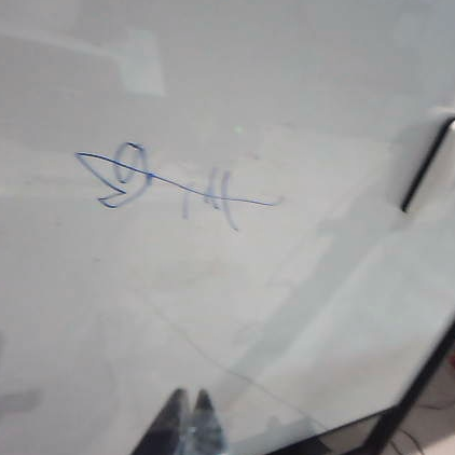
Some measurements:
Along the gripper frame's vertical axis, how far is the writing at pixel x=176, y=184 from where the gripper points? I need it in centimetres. down 9.2 centimetres
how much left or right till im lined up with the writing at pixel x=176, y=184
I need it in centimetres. left 4.4 centimetres
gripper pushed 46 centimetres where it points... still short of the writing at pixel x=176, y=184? nope
